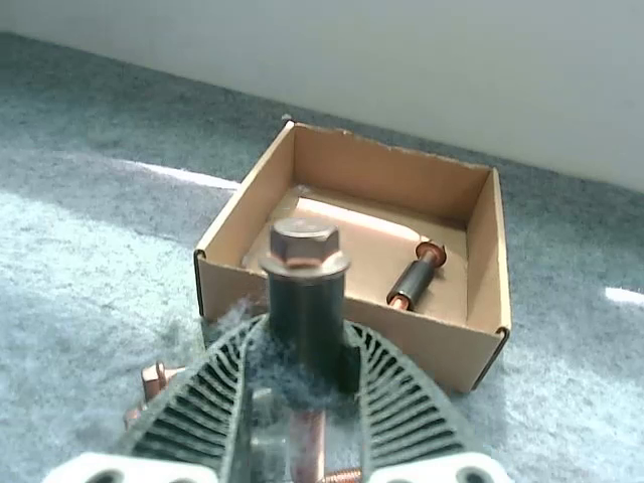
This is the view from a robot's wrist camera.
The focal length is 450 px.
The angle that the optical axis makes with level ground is 40°.
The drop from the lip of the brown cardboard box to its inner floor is 0.05 m.
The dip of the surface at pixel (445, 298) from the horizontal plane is 1°.
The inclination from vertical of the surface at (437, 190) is 2°.
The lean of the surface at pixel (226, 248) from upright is 2°.
